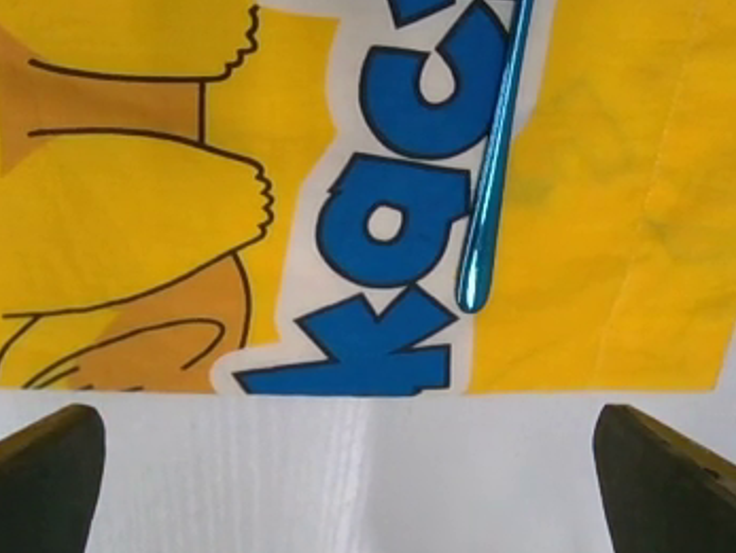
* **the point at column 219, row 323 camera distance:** 269mm
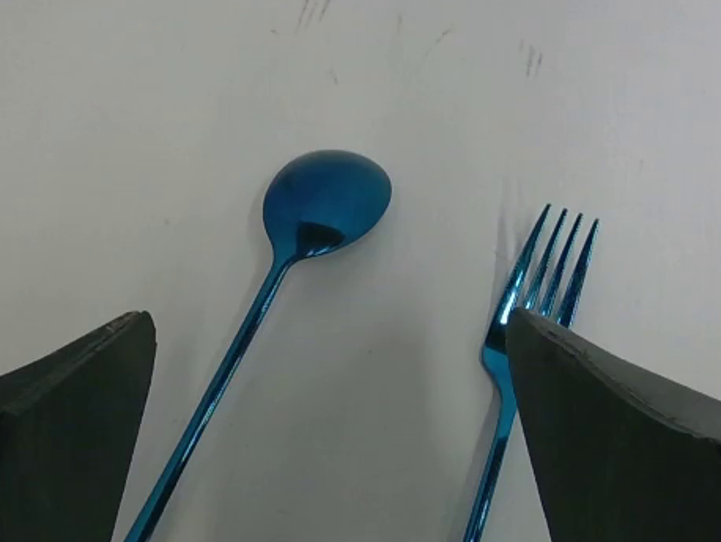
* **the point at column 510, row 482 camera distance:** 184mm
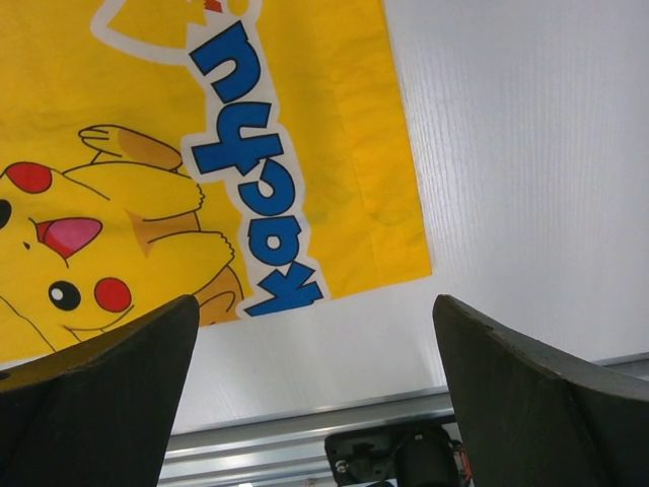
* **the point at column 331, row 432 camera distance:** 423mm
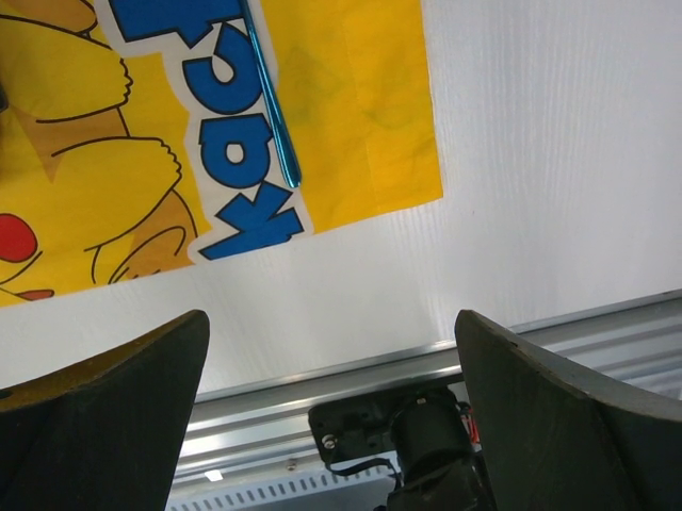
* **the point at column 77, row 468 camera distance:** 74mm
